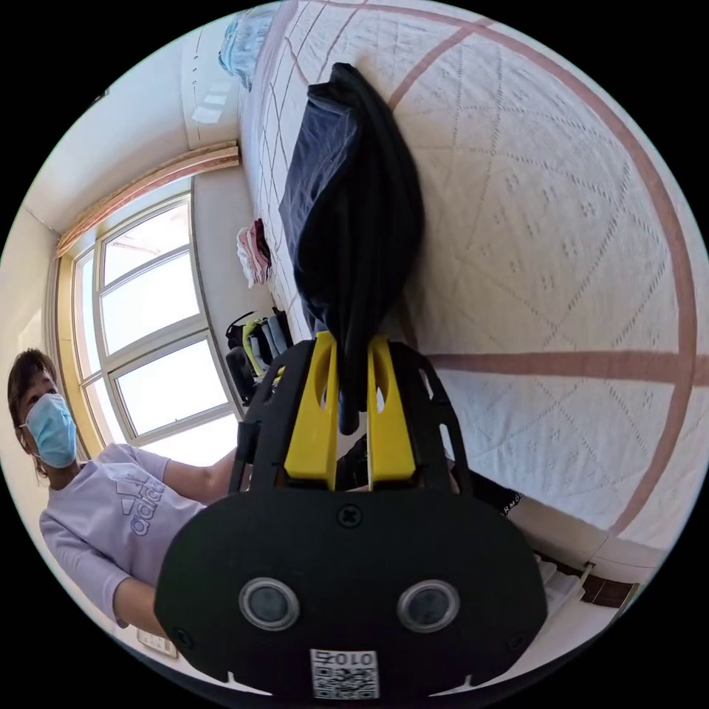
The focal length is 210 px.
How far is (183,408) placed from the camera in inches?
48.39

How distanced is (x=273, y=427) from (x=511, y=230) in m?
0.12

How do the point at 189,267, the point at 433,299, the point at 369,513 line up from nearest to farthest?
the point at 369,513 → the point at 433,299 → the point at 189,267

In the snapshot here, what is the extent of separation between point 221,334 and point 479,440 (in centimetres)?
155.1

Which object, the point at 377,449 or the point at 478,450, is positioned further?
the point at 478,450

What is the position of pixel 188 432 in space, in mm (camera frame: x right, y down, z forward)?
(-1319, 566, 1246)

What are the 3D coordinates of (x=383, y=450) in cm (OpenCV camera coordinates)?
(0.9, 3.0, 6.5)

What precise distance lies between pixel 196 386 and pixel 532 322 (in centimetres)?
174.5

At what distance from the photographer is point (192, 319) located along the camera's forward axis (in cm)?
117.0

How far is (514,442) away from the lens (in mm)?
91

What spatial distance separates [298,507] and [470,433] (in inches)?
4.90

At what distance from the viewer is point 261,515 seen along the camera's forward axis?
4.2 cm

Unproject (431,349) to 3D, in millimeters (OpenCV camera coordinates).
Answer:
(51, -7, 133)

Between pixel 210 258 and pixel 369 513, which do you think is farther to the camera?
pixel 210 258

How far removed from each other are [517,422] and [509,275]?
0.245ft

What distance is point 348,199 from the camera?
0.09 m

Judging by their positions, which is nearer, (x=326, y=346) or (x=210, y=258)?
(x=326, y=346)

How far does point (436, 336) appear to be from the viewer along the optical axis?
0.12 meters

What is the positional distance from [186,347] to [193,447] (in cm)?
79.6

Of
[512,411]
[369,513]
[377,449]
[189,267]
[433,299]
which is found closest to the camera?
[369,513]

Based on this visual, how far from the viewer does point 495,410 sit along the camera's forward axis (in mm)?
99

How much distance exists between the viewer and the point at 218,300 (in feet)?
4.01

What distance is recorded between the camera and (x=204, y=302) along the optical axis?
118.3cm
